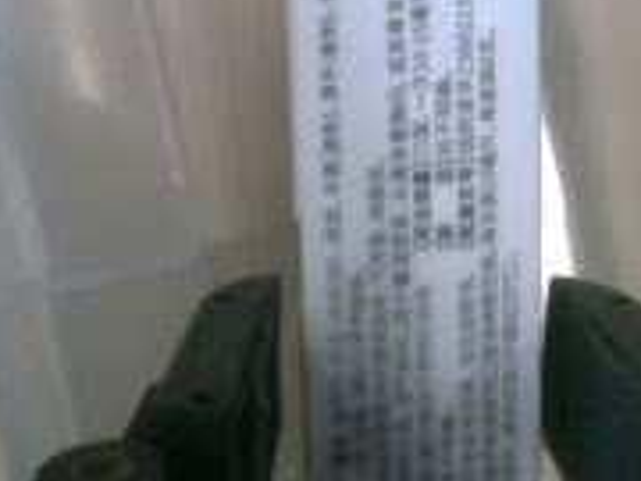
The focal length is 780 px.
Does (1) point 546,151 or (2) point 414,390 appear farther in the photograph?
(1) point 546,151

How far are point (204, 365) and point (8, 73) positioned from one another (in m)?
0.129

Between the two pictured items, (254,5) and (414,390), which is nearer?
(414,390)

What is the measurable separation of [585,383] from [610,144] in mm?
109

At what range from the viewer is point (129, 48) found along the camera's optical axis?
0.591 ft

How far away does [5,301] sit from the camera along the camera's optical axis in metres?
0.186

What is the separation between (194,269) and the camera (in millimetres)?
184

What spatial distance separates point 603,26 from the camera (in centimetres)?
17.6

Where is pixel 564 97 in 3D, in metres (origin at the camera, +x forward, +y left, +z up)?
(0.178, -0.056, 0.032)

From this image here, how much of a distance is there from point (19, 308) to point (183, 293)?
0.040 meters

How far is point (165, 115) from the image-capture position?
0.181m

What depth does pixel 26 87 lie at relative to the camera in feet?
0.596

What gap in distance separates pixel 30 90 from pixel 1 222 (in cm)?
3.1

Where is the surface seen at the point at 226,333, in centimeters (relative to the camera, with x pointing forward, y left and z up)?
(8.6, 1.0, -1.0)

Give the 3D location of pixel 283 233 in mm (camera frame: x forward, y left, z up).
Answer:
(183, 9, 1)

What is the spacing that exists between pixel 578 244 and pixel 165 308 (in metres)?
0.099

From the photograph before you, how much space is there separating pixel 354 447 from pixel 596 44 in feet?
0.429

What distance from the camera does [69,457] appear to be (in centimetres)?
6.8

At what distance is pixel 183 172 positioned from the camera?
18.2cm

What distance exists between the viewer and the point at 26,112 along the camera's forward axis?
182 mm

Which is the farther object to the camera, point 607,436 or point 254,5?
point 254,5
